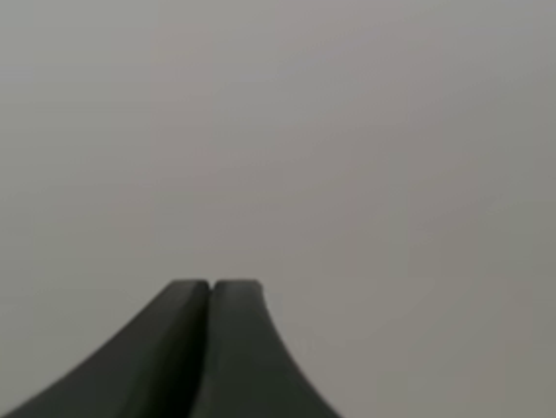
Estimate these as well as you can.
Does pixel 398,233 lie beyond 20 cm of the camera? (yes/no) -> yes
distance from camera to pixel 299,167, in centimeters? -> 34.3 cm
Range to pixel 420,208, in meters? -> 0.343 m
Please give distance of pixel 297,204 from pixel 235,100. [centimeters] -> 5.5 cm
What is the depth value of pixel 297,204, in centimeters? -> 35.0 cm
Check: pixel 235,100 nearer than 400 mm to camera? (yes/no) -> yes
